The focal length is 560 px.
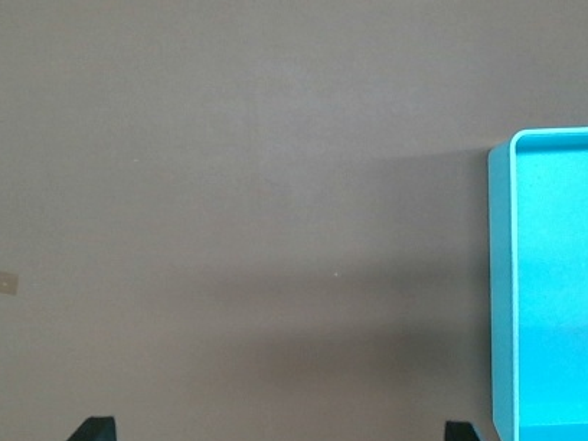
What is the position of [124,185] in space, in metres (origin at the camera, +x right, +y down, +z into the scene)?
(-0.175, -0.037, 0.589)

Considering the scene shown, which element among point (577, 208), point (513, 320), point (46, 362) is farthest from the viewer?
point (46, 362)

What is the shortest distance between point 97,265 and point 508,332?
1.375 feet

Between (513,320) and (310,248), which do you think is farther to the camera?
(310,248)

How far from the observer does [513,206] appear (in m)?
0.47

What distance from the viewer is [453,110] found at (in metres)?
0.56

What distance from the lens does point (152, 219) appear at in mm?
590

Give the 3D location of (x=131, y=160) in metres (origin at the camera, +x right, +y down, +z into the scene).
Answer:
(-0.167, -0.062, 0.587)

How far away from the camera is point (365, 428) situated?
1.941ft

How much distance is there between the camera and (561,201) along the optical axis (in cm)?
56.0

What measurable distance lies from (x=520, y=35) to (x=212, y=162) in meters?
0.34

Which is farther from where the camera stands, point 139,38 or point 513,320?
point 139,38

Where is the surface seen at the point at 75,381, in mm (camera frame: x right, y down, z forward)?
(-235, 174, 608)

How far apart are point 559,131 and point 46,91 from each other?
0.50 meters

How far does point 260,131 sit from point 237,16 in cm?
11.8

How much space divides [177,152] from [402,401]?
1.160ft

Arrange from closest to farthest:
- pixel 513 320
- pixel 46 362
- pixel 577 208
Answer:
1. pixel 513 320
2. pixel 577 208
3. pixel 46 362

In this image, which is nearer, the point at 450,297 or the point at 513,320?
the point at 513,320

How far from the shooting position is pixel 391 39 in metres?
0.56

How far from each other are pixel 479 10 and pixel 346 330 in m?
0.35

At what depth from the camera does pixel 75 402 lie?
609mm

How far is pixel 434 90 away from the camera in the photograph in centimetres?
56.2

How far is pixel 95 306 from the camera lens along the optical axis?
0.60 m
